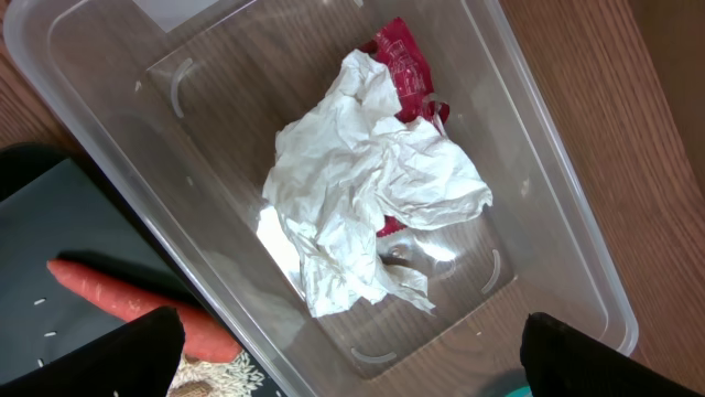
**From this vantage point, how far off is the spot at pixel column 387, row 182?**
Around 22.8 cm.

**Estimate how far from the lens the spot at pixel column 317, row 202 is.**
Around 22.5 cm.

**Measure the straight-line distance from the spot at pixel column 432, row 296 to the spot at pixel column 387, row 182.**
Around 12.2 cm.

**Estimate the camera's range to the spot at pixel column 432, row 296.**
Around 29.6 cm.

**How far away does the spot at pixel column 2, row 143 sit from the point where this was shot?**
Around 22.1 cm.

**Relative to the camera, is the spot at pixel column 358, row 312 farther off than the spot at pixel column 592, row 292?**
Yes.

